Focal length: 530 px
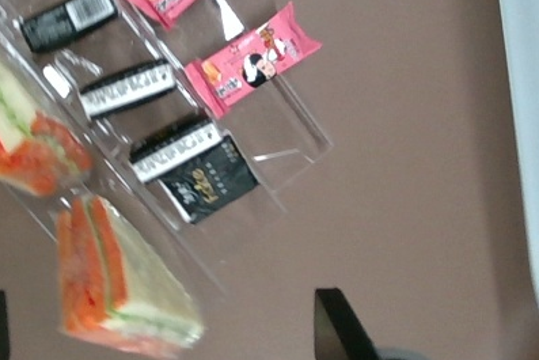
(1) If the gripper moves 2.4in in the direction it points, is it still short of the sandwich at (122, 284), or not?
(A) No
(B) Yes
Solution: (B)
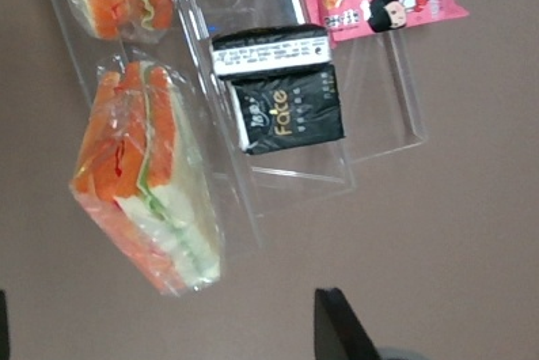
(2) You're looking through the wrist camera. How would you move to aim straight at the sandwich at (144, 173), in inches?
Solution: Left: 0.6in and up: 0.7in.
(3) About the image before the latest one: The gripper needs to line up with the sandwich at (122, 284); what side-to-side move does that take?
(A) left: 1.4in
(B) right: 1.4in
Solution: (A)
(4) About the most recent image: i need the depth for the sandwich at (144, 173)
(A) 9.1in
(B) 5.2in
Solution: (A)
